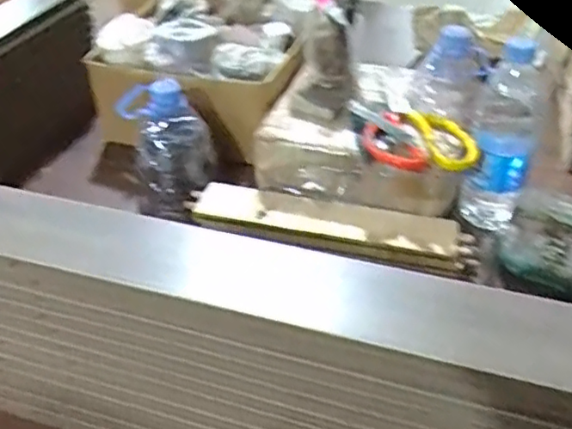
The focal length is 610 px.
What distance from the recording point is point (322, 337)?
14.06 inches

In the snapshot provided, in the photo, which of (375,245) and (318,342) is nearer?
(318,342)

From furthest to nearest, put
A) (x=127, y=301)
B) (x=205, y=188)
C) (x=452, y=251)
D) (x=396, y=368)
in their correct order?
(x=205, y=188)
(x=452, y=251)
(x=127, y=301)
(x=396, y=368)

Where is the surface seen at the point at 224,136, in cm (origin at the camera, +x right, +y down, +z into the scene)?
(-8.0, -10.2, 79.7)

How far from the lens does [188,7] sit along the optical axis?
0.809 meters

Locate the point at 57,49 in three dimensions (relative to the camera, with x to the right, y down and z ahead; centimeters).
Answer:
(-30.0, -21.6, 80.0)

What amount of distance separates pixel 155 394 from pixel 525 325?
0.262 meters

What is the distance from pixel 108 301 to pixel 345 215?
334mm

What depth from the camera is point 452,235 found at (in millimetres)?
633

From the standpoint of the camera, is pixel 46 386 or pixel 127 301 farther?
pixel 46 386

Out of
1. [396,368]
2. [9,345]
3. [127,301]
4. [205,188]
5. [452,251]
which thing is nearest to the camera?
[396,368]

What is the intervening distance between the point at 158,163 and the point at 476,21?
21.68 inches

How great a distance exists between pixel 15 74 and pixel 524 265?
24.78 inches

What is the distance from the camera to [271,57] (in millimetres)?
737

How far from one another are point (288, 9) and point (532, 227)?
1.611 feet

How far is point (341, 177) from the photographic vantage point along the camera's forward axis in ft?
2.207

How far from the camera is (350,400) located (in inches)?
15.10

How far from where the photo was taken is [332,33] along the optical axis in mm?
682

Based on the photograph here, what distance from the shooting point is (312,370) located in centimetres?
37.7

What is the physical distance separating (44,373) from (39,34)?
47.7 centimetres

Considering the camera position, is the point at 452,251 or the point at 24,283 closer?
the point at 24,283

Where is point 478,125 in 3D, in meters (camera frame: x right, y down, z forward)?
(0.200, -0.093, 0.632)

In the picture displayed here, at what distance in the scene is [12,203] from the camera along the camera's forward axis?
0.442 m
